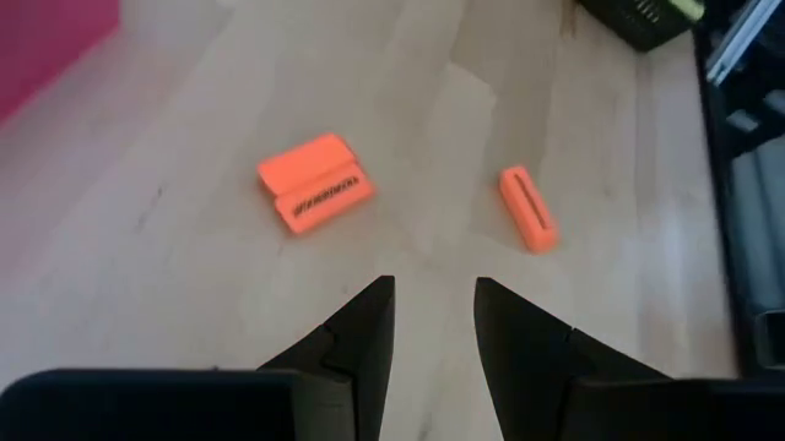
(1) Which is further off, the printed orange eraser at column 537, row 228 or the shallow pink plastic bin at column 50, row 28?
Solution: My answer is the printed orange eraser.
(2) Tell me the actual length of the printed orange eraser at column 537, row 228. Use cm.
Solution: It comes to about 6.0 cm.
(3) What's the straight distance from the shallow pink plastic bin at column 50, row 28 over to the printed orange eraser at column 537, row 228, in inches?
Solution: approx 10.9 in
